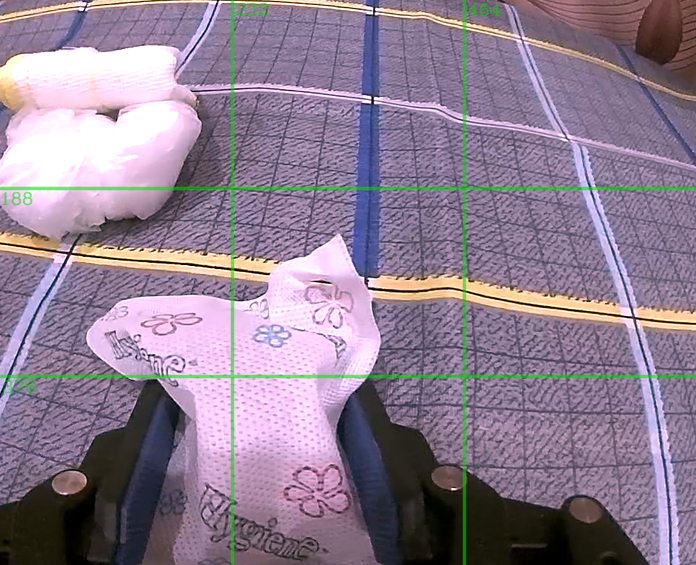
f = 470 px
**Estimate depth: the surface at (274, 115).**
By my estimate, the surface at (274, 115) is 20.3 cm from the camera.

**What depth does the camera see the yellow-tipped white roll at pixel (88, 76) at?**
The yellow-tipped white roll at pixel (88, 76) has a depth from the camera of 13.6 cm.

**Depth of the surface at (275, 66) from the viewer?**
Along the camera's viewing axis, the surface at (275, 66) is 23.1 cm out.

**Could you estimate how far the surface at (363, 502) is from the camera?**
By my estimate, the surface at (363, 502) is 8.5 cm from the camera.

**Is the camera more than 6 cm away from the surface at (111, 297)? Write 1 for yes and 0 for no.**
1

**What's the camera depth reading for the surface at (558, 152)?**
Looking through the camera, the surface at (558, 152) is about 20.9 cm away.

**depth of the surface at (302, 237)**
From the viewpoint of this photo, the surface at (302, 237) is 16.0 cm away.

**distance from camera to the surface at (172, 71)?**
The photo places the surface at (172, 71) at a depth of 14.7 cm.

